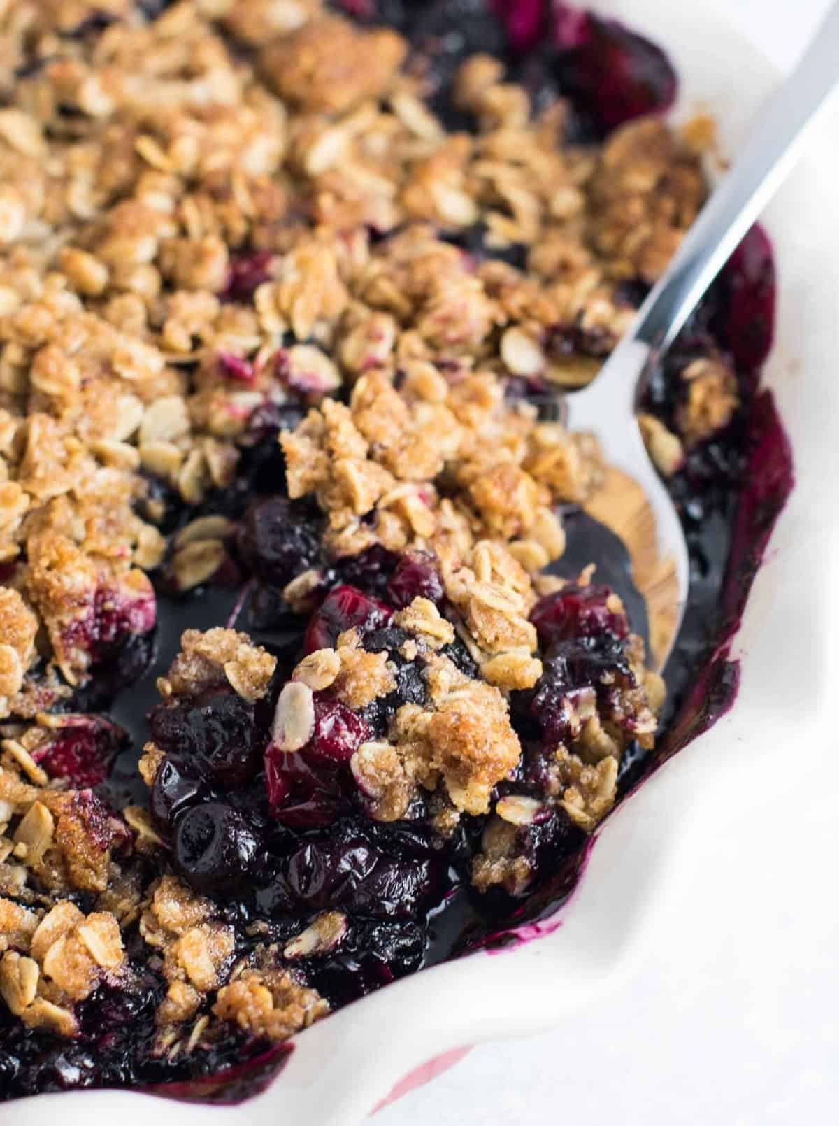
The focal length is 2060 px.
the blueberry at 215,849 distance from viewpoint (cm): 27.0
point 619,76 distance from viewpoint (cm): 35.6
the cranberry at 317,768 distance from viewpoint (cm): 27.0
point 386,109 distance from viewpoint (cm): 36.2
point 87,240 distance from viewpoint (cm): 33.1
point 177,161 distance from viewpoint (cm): 33.4
